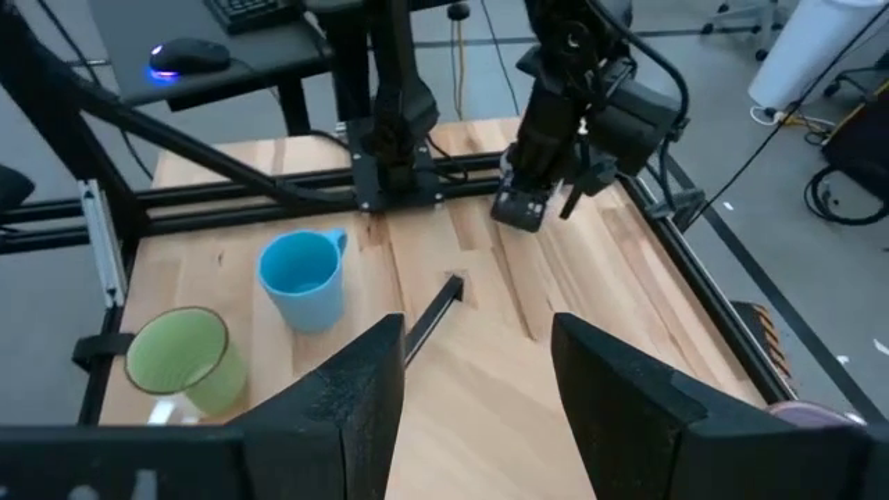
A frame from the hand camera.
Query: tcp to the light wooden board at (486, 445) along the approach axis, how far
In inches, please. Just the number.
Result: 7
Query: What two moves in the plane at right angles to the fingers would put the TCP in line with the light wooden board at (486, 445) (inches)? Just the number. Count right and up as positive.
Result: 1, -8
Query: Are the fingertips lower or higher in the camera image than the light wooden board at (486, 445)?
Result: higher
